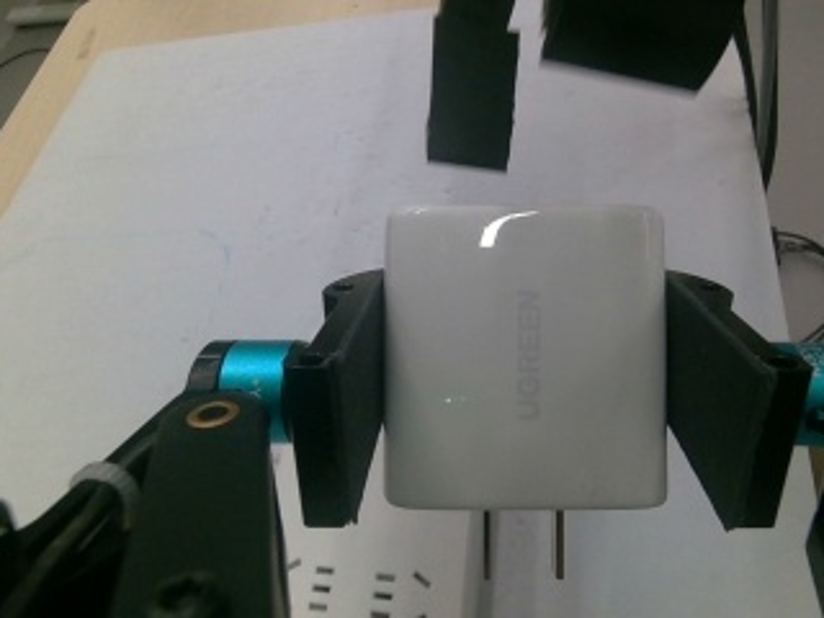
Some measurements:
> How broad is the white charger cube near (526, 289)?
About 47 millimeters, judging by the image.
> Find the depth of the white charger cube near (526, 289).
About 95 millimeters.
